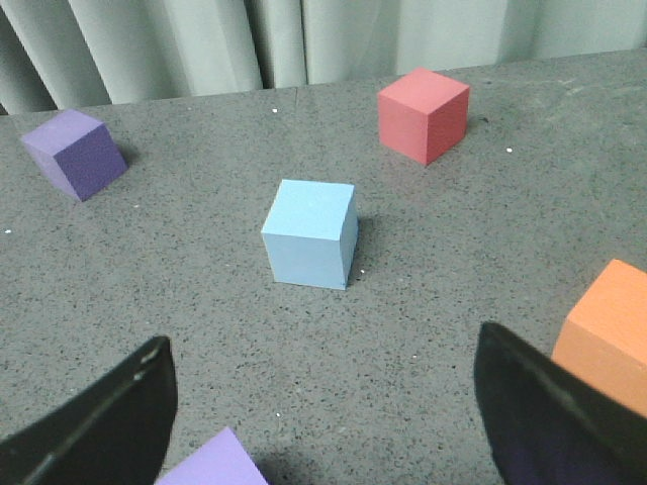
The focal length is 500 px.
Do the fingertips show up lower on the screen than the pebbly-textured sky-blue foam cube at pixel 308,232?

Yes.

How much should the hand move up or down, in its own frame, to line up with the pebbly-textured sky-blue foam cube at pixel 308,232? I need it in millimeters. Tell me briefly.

Move the gripper 57 mm down.

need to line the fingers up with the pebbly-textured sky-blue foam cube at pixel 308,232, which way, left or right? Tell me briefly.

I'd say left.

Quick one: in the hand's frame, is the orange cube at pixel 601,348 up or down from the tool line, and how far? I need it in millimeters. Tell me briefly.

It's 89 mm down in the gripper's frame.

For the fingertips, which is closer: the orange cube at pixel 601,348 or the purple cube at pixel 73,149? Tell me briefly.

The orange cube is the nearer one.

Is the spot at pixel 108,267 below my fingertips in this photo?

No.

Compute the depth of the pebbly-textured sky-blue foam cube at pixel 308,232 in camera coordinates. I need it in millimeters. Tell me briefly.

Depth: 361 mm.

